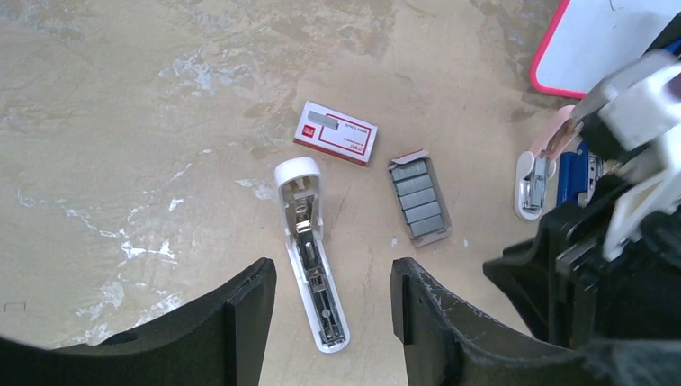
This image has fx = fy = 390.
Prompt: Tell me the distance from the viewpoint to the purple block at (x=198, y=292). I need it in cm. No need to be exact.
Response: Not in view

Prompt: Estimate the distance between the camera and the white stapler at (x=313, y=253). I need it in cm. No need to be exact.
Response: 30

